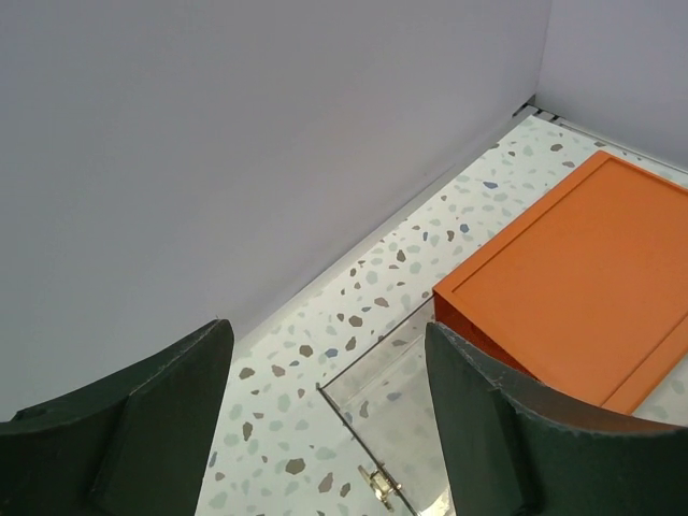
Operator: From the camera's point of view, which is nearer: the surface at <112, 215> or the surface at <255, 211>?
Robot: the surface at <112, 215>
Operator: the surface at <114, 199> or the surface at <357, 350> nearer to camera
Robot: the surface at <114, 199>
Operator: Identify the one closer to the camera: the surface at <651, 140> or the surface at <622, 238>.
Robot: the surface at <622, 238>
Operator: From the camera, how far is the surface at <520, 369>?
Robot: 31.8 centimeters
